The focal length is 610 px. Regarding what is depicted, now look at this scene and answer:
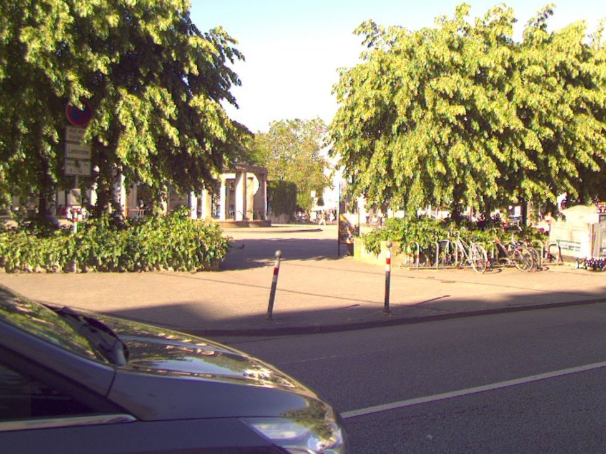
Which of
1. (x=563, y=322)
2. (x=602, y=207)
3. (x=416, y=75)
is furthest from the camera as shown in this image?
(x=602, y=207)

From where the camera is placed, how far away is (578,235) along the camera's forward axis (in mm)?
17074

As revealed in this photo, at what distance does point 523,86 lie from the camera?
16.5 meters

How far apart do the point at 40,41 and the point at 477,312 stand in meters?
9.42

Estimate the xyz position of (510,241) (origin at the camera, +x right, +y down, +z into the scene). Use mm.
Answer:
(5387, 352, 15910)

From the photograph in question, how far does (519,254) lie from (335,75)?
6.81 m

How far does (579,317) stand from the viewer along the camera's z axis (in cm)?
910

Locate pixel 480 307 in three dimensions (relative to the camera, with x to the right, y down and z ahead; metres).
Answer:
(2.94, 1.28, 10.18)

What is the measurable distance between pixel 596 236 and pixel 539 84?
4.32m

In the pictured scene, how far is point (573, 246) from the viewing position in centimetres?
1725

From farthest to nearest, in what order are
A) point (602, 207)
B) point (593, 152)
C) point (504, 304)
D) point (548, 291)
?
point (593, 152)
point (602, 207)
point (548, 291)
point (504, 304)

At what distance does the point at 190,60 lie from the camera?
13572 millimetres

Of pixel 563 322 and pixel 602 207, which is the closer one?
pixel 563 322

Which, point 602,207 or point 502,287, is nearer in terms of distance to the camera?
point 502,287

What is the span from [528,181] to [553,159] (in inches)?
60.3

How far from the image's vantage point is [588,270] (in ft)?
49.4

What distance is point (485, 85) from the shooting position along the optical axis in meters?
16.5

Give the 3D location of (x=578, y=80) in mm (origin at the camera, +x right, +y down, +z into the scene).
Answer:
(8025, -4116, 17664)

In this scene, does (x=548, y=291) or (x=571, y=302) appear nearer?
(x=571, y=302)

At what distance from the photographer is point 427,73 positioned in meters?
16.1

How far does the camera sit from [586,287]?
12.3 metres

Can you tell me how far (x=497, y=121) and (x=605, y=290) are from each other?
18.7ft

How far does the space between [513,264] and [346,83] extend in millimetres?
6891
